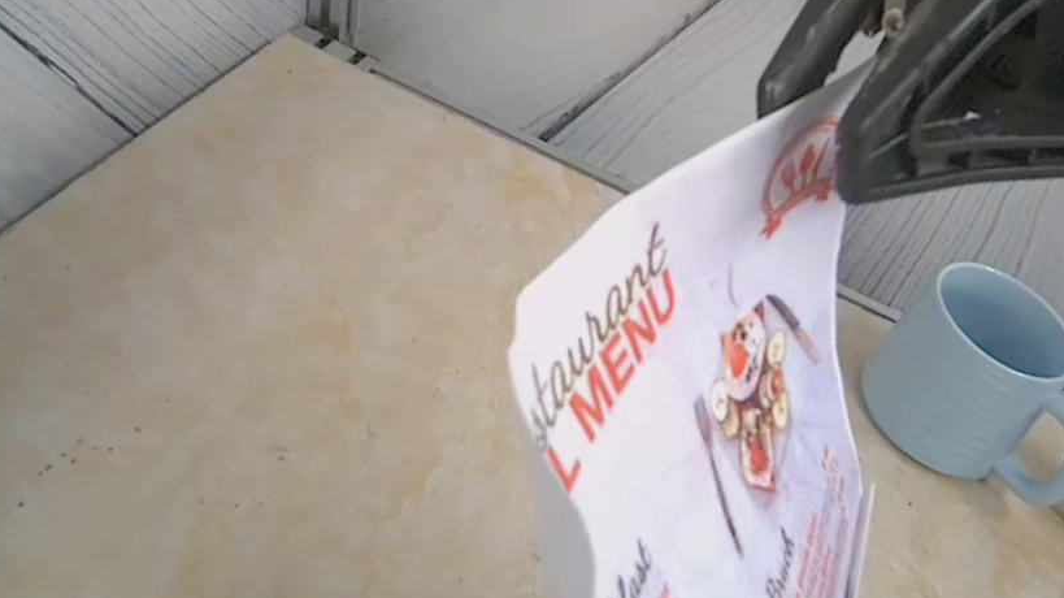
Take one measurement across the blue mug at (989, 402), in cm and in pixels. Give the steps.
True span ≈ 11.4 cm
Edge pixels: (937, 470), (1057, 314)
Apparent span = √((1057 - 937)² + (470 - 314)²) = 197 px
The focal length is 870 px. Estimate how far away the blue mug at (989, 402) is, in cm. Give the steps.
Depth = focal length × true span / apparent span = 870 × 11.4 / 197 = 50.3 cm
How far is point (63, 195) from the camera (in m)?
0.486
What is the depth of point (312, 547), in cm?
39.1
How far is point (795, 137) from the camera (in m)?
0.140
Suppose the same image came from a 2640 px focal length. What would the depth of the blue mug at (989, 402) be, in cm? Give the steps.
Depth = focal length × true span / apparent span = 2640 × 11.4 / 197 = 152.8 cm
